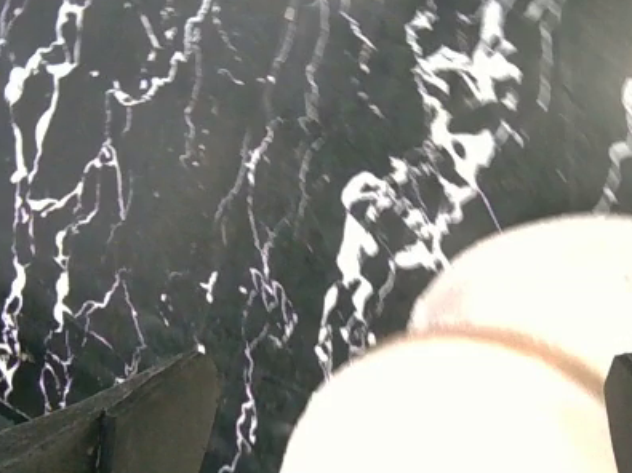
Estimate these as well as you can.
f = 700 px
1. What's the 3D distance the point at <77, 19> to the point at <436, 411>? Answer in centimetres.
That's roughly 28.9 cm.
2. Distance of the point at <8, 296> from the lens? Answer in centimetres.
Roughly 43.8 cm.
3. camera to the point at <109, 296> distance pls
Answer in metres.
I'd say 0.398 m.
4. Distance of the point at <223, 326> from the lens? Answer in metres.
About 0.360 m from the camera.
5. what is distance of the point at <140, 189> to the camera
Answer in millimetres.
Depth: 378 mm.
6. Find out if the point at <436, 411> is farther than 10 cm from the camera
yes
